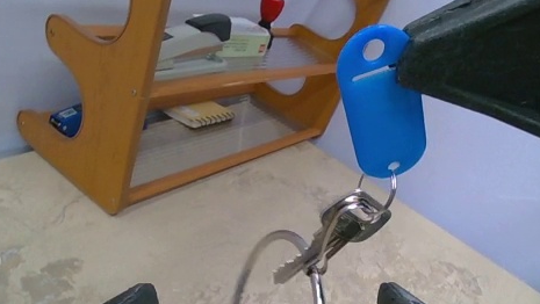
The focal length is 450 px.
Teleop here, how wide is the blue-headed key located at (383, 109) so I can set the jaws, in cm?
2.0 cm
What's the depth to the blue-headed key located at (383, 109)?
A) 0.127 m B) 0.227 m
A
